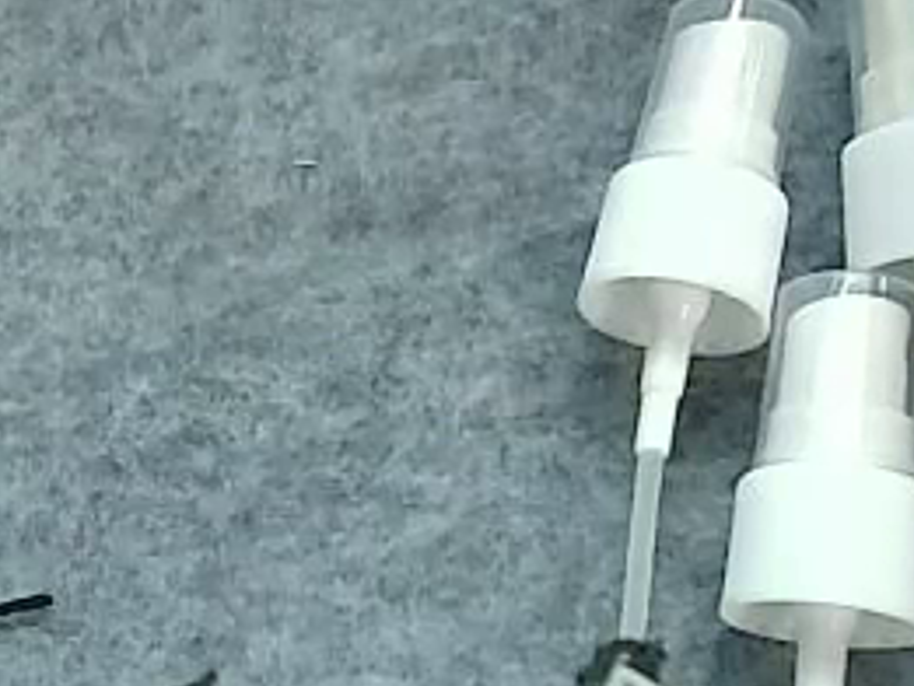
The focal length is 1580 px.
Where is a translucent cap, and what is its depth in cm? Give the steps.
Location: (733, 43)
Edge pixels: (660, 65), (786, 93)
Size in pixels = sqrt((786 - 660)^2 + (93 - 65)^2) = 129 px
Physical size: about 1.5 cm
Depth = focal length * physical size / size in pixels = 1580 * 1.5 / 129 = 18.4 cm
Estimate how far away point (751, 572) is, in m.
0.176
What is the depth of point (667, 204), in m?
0.185
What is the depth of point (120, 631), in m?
0.204
